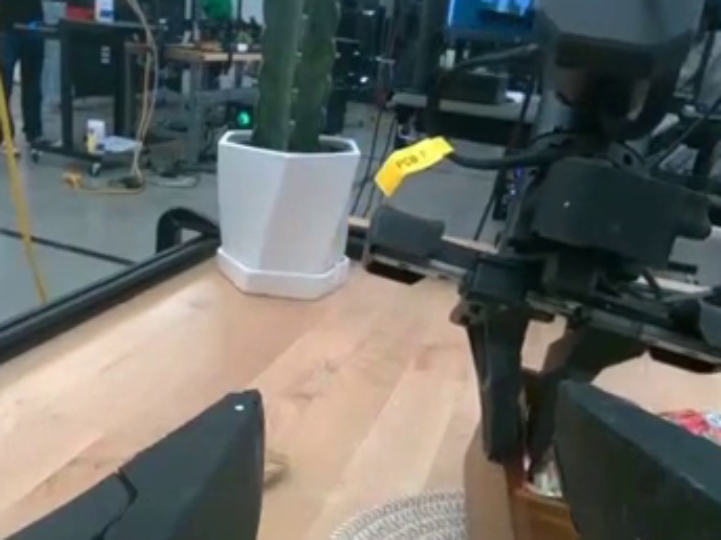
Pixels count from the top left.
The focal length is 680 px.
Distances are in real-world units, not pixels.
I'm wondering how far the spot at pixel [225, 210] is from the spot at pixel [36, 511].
about 13.9 inches
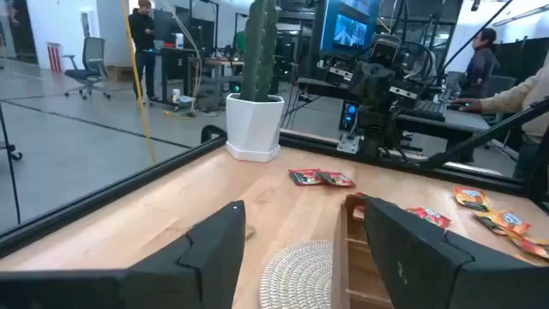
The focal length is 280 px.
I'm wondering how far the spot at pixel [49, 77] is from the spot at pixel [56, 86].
about 23.9 inches
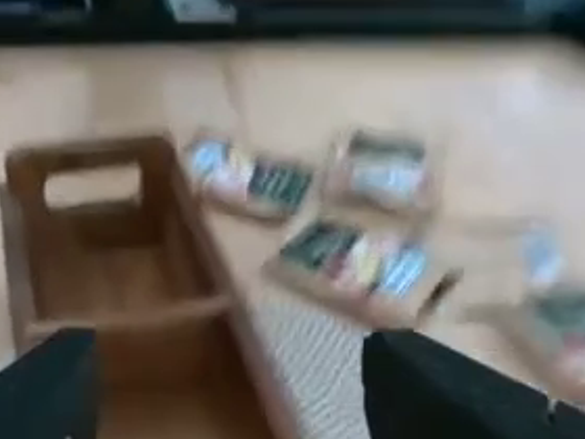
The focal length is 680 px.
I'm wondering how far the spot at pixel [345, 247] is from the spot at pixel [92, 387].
about 10.2 inches
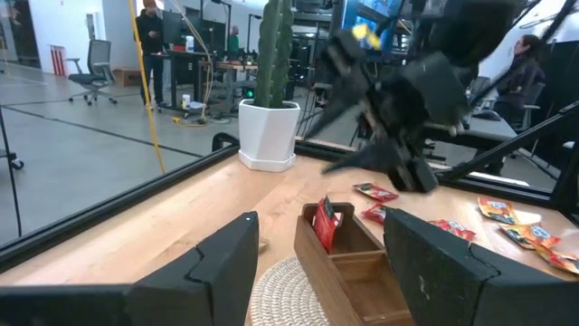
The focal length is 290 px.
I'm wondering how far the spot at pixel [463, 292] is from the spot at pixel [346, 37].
about 10.2 inches
